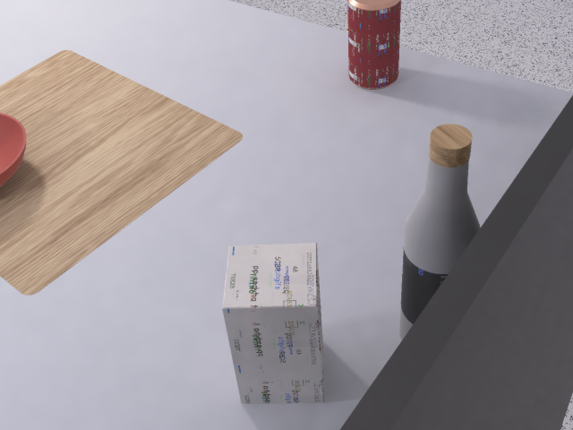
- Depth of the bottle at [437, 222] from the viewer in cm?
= 59.2
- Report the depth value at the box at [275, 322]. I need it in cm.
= 59.4
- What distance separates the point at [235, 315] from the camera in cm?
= 58.9
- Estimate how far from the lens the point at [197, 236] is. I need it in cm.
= 83.3
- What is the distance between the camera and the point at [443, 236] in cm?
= 59.5
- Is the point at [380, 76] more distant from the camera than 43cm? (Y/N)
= Y
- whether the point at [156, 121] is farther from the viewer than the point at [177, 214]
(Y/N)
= Y
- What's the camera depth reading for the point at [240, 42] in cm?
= 112.3
